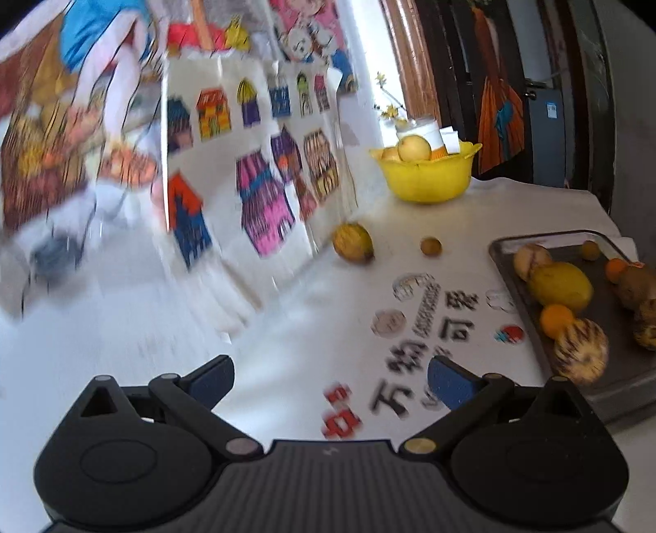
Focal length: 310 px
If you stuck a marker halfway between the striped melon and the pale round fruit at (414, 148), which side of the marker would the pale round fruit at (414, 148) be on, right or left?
left
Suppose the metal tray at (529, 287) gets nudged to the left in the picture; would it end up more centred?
yes
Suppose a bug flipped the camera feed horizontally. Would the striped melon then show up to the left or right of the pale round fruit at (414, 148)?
left
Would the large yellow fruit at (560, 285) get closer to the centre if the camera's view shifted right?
yes
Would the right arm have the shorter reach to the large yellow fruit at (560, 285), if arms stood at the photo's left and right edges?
yes
